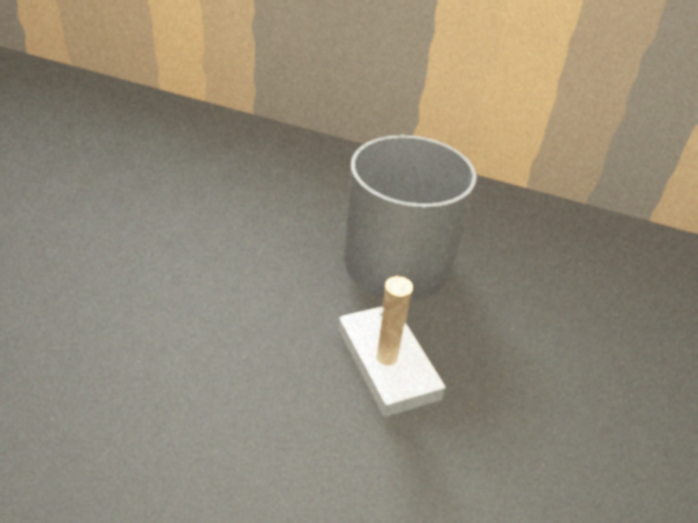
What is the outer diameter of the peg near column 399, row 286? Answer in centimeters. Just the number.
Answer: 1.7
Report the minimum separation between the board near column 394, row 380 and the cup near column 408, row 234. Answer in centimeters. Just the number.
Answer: 1.9
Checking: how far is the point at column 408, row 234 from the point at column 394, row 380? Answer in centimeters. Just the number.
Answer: 10.7
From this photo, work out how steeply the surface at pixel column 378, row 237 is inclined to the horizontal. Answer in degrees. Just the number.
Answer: 89
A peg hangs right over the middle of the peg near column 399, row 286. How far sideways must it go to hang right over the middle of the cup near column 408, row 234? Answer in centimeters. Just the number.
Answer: 12.0
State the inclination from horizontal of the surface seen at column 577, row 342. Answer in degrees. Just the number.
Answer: 0
